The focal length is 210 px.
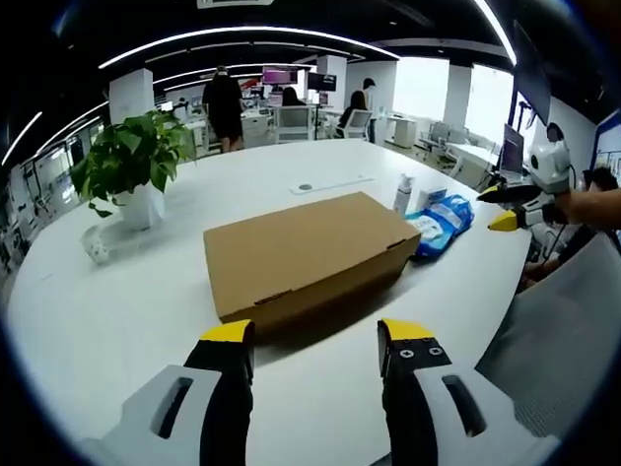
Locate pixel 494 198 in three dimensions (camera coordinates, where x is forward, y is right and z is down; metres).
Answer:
(0.216, 0.271, -0.051)

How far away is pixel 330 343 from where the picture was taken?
24.9cm

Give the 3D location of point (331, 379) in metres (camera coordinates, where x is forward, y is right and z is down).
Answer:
(0.207, 0.024, 0.179)

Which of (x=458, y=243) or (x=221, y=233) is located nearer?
(x=221, y=233)

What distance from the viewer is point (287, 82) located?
2.76m

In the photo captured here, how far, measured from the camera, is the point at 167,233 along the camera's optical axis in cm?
42.8

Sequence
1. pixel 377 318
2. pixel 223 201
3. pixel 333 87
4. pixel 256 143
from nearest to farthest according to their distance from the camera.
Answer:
pixel 377 318 → pixel 223 201 → pixel 256 143 → pixel 333 87

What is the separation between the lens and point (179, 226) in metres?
0.45

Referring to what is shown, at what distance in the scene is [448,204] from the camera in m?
0.45

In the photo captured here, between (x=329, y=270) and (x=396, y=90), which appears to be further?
(x=396, y=90)

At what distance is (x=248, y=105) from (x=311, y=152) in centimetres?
562.4

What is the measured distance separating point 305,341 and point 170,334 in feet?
0.68

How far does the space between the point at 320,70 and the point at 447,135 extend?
14.649 feet

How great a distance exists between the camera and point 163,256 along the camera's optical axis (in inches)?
14.36

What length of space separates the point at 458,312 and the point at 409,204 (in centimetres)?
36.2

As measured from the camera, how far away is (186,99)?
4.67 meters

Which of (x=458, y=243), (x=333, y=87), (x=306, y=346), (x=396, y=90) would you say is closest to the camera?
(x=306, y=346)

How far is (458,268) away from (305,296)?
0.34 metres

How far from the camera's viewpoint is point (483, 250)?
38.9 centimetres

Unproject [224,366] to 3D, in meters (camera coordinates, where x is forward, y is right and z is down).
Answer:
(0.067, -0.035, 0.054)

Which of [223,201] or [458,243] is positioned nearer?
[458,243]

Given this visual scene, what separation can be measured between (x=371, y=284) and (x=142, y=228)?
573 mm

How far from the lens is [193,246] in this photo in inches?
15.53
